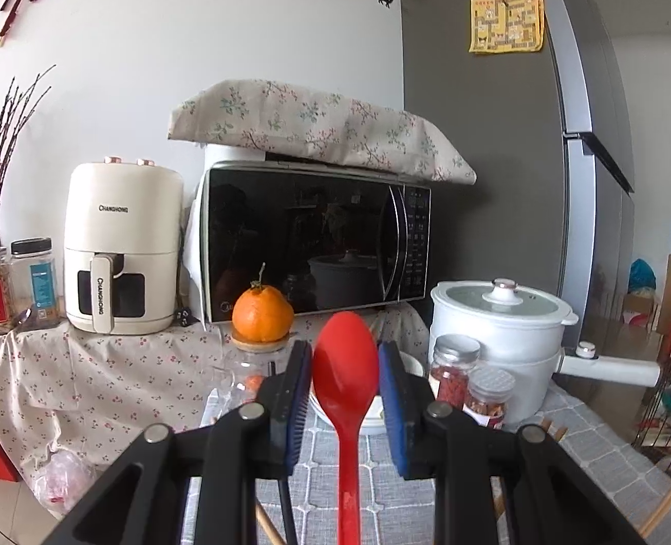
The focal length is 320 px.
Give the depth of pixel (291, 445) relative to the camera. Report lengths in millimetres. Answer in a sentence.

Looking through the camera, pixel (291, 445) is about 71 millimetres away.

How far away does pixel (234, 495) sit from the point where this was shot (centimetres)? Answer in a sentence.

Pixel (234, 495) lies at roughly 4.9 centimetres from the camera.

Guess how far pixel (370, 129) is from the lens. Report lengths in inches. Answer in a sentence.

The range from the camera to pixel (370, 129) is 20.5 inches.

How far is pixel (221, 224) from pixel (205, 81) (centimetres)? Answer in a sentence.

The segment joining pixel (221, 224) and pixel (205, 81) has a length of 50.0 centimetres.

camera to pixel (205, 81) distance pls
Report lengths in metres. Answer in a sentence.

The depth of pixel (205, 81) is 0.659 metres.

